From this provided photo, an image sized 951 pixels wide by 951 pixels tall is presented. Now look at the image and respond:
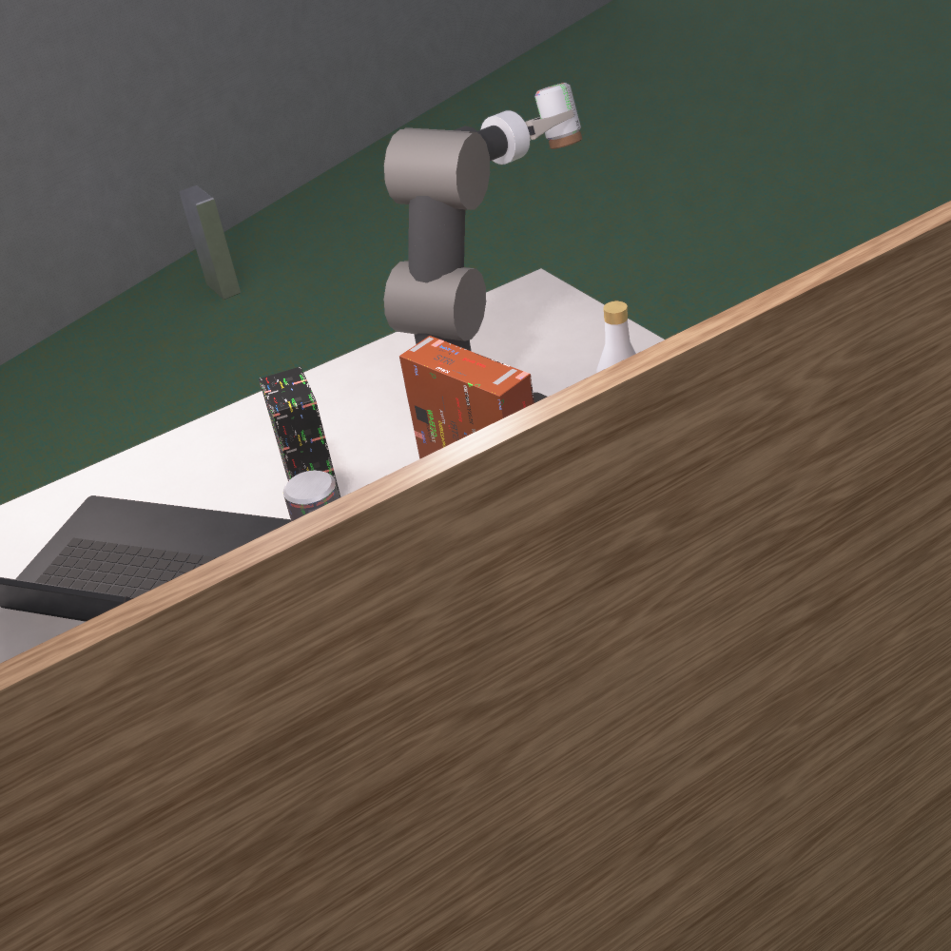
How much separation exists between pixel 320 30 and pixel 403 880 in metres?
4.305

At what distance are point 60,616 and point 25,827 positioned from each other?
3.049 feet

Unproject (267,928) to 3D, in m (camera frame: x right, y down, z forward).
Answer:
(-0.141, 0.308, 0.824)

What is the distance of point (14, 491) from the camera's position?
338.3cm

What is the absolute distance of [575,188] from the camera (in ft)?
14.609

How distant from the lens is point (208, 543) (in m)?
1.620

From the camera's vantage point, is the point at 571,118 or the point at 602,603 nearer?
the point at 602,603

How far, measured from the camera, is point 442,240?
168.6cm

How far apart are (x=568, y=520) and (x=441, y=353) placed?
2.573ft

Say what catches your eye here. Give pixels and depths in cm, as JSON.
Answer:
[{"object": "box", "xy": [297, 423], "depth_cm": 157.4}]

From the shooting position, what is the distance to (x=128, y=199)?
4180 mm

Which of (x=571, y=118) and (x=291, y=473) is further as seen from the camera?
(x=571, y=118)

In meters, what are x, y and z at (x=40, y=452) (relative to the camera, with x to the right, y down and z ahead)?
(-1.264, -0.068, 3.523)

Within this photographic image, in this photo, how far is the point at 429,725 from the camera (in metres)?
0.818

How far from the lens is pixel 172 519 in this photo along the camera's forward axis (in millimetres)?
1672

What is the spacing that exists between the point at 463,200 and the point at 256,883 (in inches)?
42.61

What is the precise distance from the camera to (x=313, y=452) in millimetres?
1607

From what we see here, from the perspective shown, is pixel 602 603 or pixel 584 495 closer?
pixel 584 495
